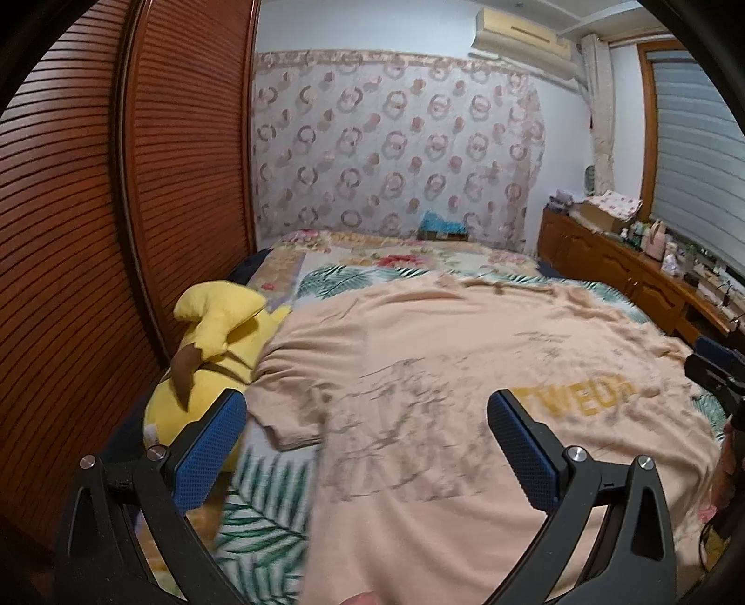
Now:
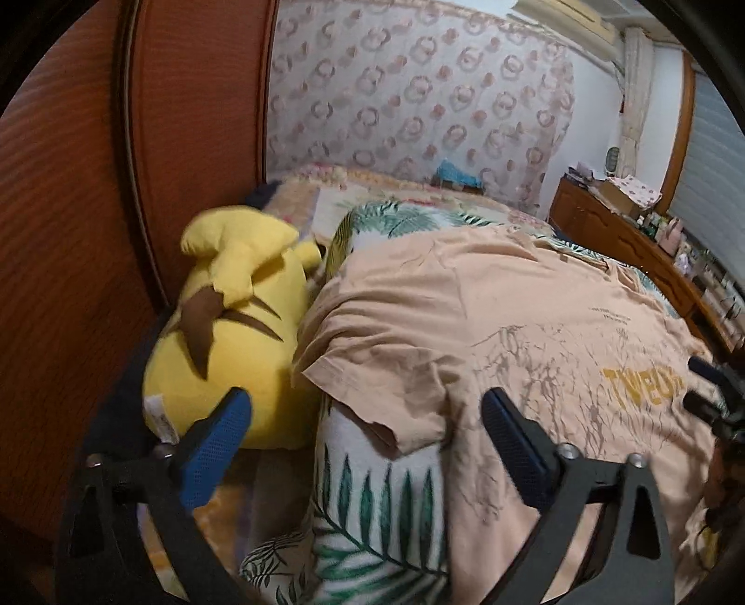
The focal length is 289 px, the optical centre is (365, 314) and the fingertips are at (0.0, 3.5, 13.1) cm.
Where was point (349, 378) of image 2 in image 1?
[263, 400]
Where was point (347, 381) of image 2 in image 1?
[262, 402]
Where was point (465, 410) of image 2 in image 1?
[330, 419]
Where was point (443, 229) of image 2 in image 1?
[374, 285]
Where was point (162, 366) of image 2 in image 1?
[157, 404]
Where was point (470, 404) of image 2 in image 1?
[335, 416]
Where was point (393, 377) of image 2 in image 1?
[293, 399]
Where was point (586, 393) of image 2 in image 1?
[480, 410]
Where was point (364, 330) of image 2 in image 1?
[279, 368]
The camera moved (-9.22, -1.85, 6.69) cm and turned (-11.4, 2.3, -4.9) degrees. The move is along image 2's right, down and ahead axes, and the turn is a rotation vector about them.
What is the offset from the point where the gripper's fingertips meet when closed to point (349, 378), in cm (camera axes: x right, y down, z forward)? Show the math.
Match in image 1: (263, 400)
Lens distortion: too large to triangulate
Depth by eye ≈ 17.0 cm
Right of the camera = (x - centre x) * depth / focal length = (349 - 365) * 17.0 / 289 = -0.9 cm
Down from the camera = (y - centre y) * depth / focal length = (378 - 314) * 17.0 / 289 = 3.8 cm
From the fingertips = (right, down, depth) - fingertips = (-0.9, 3.8, 17.0) - (0.0, 3.5, 13.1) = (-0.9, 0.3, 3.9) cm
Is that point where the fingertips would close? no
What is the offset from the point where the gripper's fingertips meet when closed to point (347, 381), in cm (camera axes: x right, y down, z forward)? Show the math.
Match in image 1: (262, 402)
Lens distortion: too large to triangulate
Depth by eye ≈ 16.9 cm
Right of the camera = (x - centre x) * depth / focal length = (347 - 365) * 16.9 / 289 = -1.1 cm
Down from the camera = (y - centre y) * depth / focal length = (381 - 314) * 16.9 / 289 = 3.9 cm
From the fingertips = (right, down, depth) - fingertips = (-1.1, 3.9, 16.9) - (0.0, 3.5, 13.1) = (-1.1, 0.4, 3.8) cm
Is that point where the fingertips would close? no
